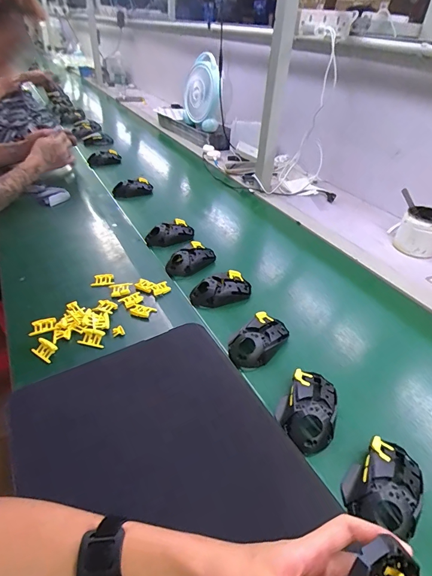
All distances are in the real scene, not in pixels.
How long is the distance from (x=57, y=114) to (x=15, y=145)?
2.205 ft

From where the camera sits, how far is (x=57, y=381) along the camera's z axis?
0.49 m

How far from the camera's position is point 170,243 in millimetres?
836

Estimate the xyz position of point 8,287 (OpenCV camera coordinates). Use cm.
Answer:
(-39.7, -0.1, 66.8)

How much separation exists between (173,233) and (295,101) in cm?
80.2

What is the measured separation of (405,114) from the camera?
0.88 meters

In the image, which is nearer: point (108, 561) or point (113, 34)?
point (108, 561)

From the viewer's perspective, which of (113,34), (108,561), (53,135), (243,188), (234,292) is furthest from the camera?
(113,34)

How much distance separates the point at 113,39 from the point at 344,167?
2029 mm

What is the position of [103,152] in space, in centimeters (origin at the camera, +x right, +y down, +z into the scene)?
(-39.5, -47.7, 123.0)

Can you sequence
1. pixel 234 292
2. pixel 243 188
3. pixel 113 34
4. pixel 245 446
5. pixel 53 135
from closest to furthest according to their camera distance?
pixel 245 446, pixel 234 292, pixel 53 135, pixel 243 188, pixel 113 34

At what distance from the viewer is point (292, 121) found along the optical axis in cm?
134.4

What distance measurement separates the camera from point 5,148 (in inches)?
42.06

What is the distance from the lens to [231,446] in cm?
46.5

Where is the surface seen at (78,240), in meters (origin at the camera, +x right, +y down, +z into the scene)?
(-0.320, -0.111, 0.813)

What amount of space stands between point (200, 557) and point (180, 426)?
0.21 m

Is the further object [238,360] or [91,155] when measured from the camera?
[91,155]

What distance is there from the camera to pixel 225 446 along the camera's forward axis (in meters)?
0.47

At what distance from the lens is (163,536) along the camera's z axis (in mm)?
299

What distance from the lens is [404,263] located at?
31.88 inches

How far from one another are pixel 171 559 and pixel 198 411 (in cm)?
21.0

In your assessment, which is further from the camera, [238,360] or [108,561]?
[238,360]

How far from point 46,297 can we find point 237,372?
39.4 cm
